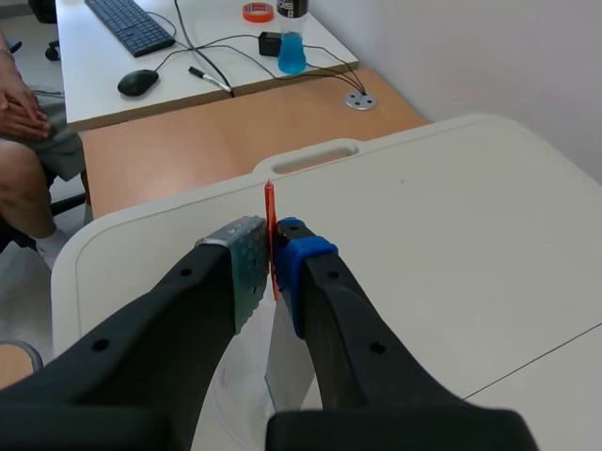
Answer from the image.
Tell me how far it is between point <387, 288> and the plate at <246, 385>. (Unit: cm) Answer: 13.9
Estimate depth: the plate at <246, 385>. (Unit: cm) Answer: 26.5
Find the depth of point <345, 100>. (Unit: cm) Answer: 85.7
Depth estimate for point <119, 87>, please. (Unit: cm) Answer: 81.2
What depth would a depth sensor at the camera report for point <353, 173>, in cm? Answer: 39.9
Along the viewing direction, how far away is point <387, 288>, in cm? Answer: 31.9
